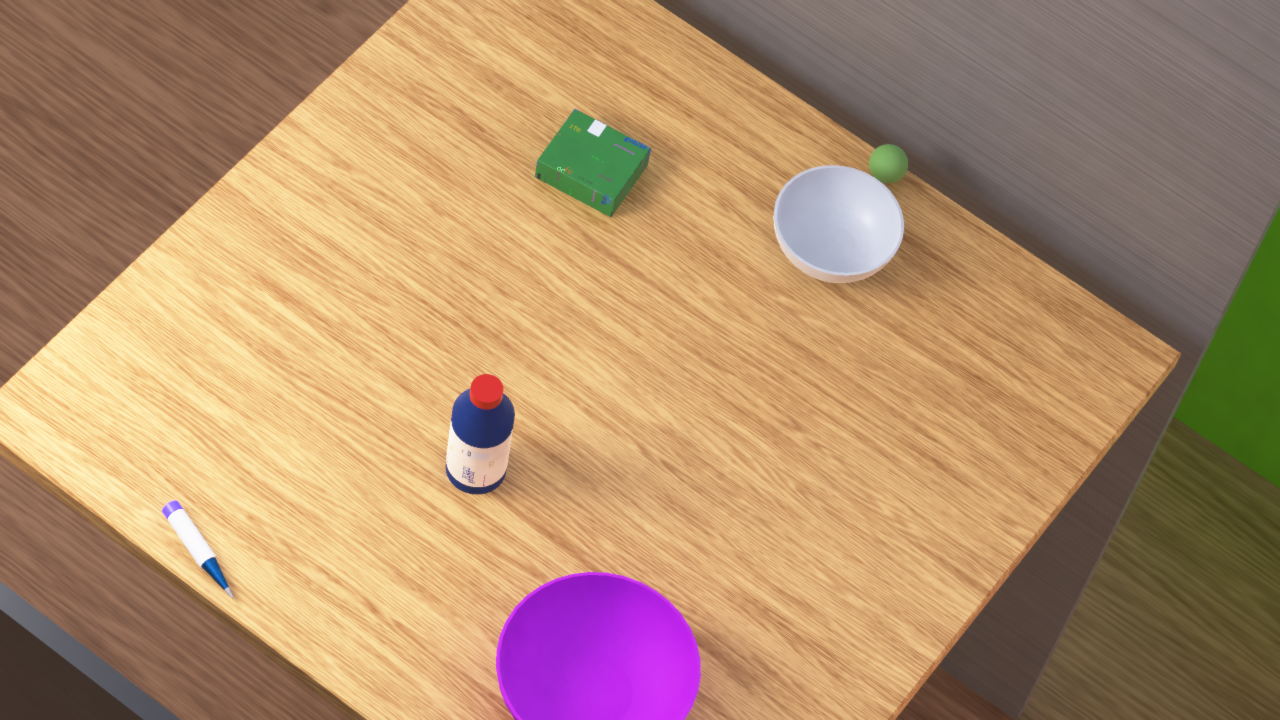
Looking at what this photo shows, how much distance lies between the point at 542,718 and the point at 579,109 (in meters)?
0.686

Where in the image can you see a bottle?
(480, 436)

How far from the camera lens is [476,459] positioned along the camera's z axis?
2958mm

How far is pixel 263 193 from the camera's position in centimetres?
316.4

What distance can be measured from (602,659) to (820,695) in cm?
20.4

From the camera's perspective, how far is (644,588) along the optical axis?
291.5cm

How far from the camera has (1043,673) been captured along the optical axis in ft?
13.299

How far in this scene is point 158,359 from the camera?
305.3 centimetres

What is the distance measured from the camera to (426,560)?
9.758 ft

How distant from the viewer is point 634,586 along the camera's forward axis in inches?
114.94

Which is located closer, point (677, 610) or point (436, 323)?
point (677, 610)

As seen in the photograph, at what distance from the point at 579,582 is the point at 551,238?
1.354 ft

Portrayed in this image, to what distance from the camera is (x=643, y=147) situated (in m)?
3.205

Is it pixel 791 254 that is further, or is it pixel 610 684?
pixel 791 254

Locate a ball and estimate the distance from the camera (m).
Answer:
(888, 163), 3.223 m

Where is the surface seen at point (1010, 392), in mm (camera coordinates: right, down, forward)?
(364, 32, 3141)

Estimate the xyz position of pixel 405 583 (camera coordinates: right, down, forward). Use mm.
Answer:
(-217, 207, 2959)

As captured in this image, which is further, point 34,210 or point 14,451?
point 34,210

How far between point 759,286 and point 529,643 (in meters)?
0.472
